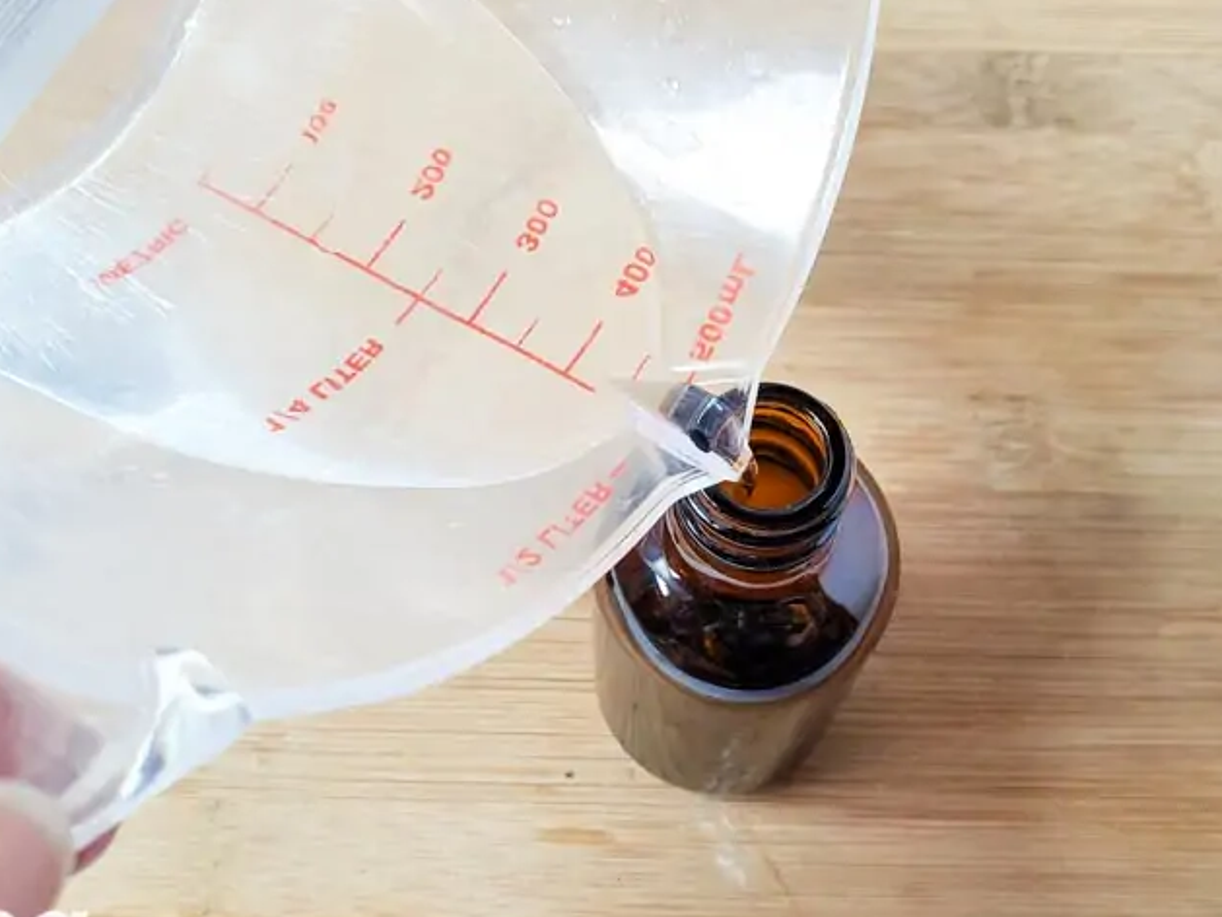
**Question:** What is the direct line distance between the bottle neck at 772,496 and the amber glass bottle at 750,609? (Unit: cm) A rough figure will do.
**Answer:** 2 cm

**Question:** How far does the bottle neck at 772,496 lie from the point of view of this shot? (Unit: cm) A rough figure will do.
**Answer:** 42 cm

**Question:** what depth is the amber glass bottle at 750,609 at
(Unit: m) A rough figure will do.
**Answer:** 0.42 m

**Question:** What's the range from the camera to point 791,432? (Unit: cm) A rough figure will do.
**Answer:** 41 cm

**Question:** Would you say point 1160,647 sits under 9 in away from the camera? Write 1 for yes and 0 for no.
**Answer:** 0

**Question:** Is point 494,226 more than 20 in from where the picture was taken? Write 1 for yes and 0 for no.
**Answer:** 0

